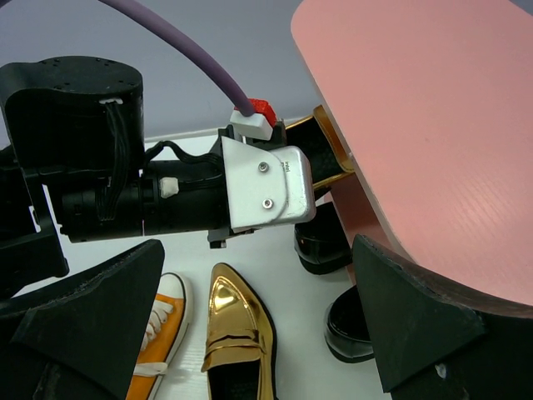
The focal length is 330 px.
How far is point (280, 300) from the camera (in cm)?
54.6
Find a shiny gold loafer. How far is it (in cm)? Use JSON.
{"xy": [239, 362], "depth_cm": 42.7}
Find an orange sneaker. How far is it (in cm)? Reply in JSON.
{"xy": [171, 314], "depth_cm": 53.2}
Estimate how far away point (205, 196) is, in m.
0.236
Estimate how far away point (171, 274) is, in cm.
57.5
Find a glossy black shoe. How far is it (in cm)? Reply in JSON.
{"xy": [348, 343], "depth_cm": 38.9}
